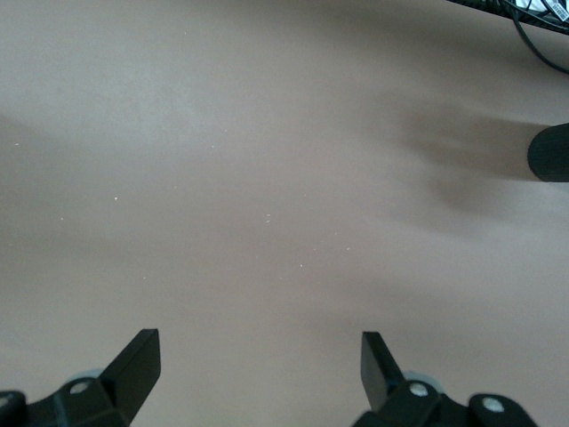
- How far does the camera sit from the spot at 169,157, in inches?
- 23.3 in
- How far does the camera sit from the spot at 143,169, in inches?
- 23.4 in
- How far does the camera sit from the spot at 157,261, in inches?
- 24.0 in
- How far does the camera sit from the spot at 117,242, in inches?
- 23.8 in
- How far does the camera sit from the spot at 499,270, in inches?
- 24.2 in
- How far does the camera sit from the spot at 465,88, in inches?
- 22.9 in
